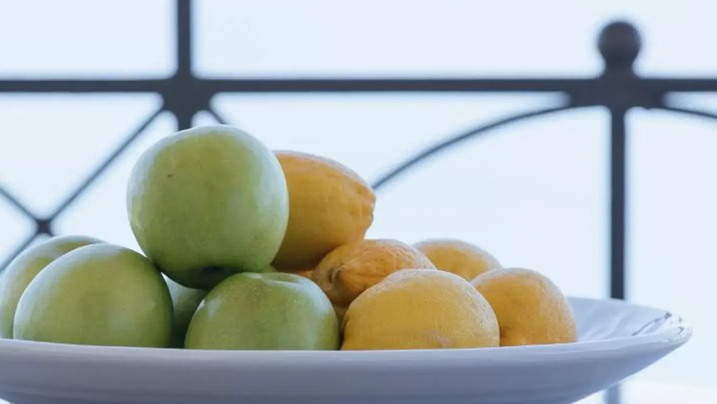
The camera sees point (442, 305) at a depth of 106.7 cm.
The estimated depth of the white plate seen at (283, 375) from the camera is 100.2 cm.
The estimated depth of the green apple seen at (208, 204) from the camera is 109.5 cm.
